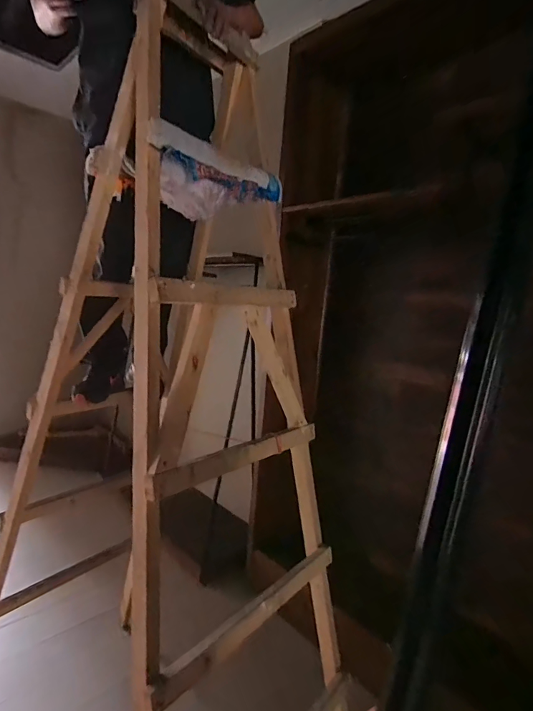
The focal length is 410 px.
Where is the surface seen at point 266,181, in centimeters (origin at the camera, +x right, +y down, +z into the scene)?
(0.1, -49.0, 114.3)

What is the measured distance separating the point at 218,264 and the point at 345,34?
1.139 m

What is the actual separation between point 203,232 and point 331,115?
43.68 inches

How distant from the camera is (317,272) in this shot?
80.12 inches

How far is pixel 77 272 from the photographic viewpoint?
1.071 m

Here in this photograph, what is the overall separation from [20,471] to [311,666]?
4.491 feet

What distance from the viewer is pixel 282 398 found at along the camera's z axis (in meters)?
1.153

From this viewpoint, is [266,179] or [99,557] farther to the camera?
[99,557]

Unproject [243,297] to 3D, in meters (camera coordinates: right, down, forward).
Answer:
(-0.066, -0.169, 1.187)

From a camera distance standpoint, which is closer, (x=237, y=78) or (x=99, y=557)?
(x=237, y=78)

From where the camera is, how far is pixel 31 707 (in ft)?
4.638

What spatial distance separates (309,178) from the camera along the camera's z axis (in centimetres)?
224.0

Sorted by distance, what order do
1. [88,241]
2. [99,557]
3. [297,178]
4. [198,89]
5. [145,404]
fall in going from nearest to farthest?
[145,404]
[88,241]
[198,89]
[99,557]
[297,178]

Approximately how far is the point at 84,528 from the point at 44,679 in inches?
20.05

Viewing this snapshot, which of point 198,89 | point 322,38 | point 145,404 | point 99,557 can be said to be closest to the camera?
point 145,404

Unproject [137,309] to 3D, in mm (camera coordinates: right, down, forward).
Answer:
(-271, -97, 853)

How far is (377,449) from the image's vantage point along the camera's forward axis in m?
1.748

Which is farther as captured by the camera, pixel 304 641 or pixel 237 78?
pixel 304 641

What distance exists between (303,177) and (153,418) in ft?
6.096

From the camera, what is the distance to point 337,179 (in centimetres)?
209.6

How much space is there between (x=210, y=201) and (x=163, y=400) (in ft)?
1.878

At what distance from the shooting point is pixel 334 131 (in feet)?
6.583

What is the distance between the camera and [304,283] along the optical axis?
2.120 metres
